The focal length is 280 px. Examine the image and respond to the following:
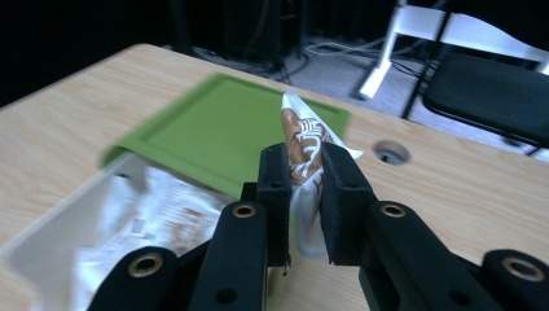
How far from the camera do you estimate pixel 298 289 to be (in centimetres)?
25.4

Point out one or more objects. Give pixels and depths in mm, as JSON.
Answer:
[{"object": "white-and-brown paper sachet", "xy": [304, 145], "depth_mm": 105}, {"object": "white box", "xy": [57, 227], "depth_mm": 179}]

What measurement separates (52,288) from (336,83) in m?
1.62

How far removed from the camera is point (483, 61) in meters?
0.96

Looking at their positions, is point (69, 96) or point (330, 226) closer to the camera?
point (330, 226)

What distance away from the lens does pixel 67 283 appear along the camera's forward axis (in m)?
0.20

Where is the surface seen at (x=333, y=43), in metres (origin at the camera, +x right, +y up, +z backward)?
(0.429, 0.808, -2.030)

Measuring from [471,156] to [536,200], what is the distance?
0.276ft

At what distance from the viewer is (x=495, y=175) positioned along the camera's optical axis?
36.1 cm

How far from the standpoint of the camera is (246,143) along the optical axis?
0.21 metres

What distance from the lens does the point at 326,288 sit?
0.26 metres

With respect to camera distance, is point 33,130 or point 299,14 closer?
point 33,130

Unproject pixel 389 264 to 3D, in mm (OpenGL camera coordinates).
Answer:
(25, -24, -60)

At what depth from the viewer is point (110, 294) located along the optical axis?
0.166 feet

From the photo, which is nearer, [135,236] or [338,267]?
[135,236]

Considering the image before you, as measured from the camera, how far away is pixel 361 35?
1981mm

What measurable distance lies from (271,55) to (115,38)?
0.80 meters

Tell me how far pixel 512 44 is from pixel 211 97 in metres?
1.66
